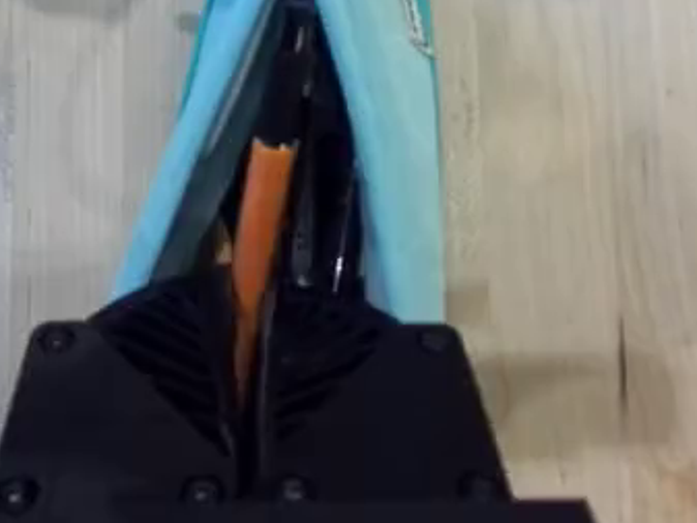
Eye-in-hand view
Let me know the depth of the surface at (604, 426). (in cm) approx. 28.5 cm
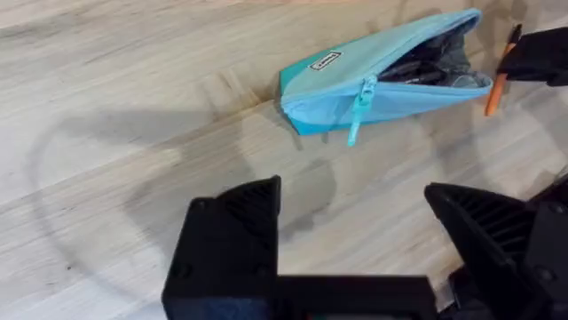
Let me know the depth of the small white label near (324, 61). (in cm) approx. 33.7 cm
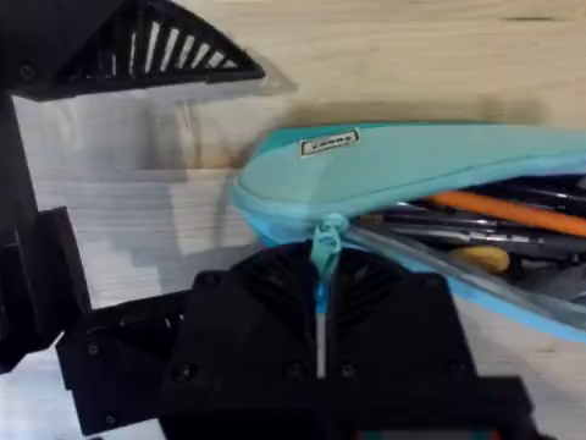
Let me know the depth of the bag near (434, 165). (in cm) approx. 19.7 cm
